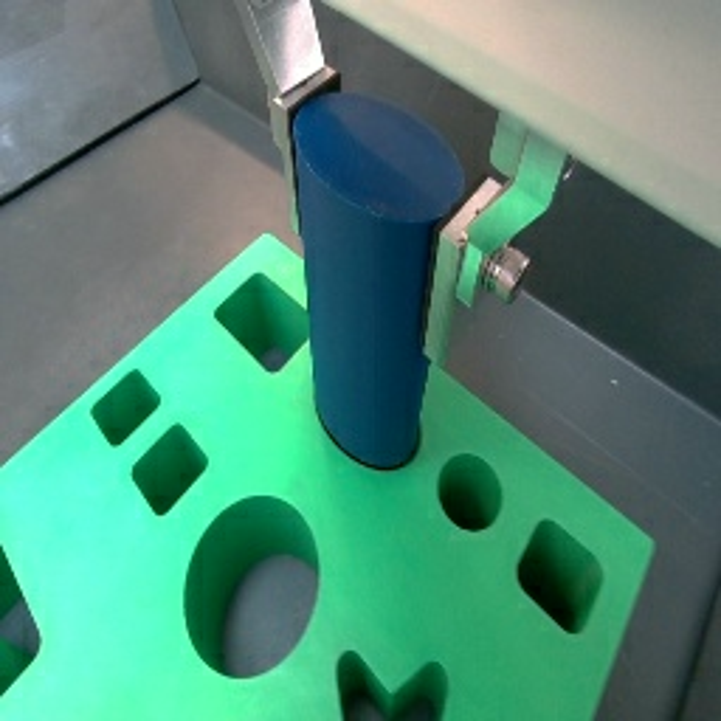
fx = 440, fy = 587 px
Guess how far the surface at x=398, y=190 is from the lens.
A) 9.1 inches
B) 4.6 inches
B) 4.6 inches

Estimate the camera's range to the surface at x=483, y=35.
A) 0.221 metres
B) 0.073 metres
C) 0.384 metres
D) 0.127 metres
B) 0.073 metres

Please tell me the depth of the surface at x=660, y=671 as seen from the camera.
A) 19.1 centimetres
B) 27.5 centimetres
A) 19.1 centimetres

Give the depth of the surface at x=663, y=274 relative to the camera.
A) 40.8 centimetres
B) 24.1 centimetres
B) 24.1 centimetres

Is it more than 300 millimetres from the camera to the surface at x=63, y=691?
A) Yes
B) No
B) No

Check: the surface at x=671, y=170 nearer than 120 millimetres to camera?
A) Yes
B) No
A) Yes

